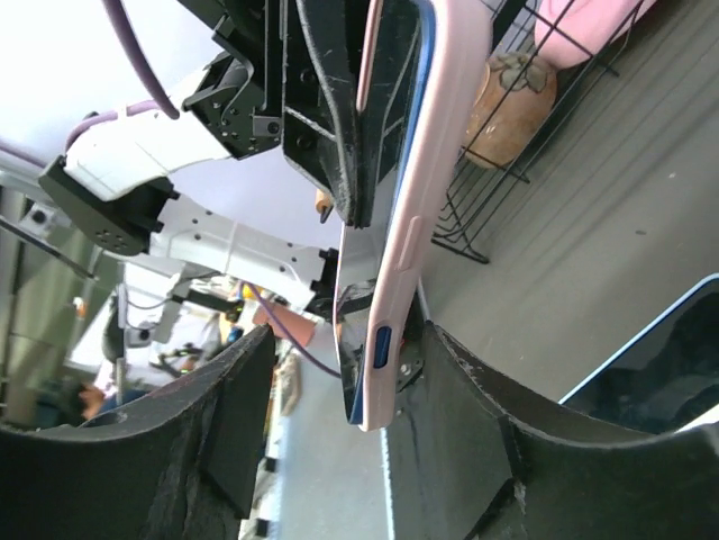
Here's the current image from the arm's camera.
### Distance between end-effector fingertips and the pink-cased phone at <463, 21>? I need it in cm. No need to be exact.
Around 10 centimetres.

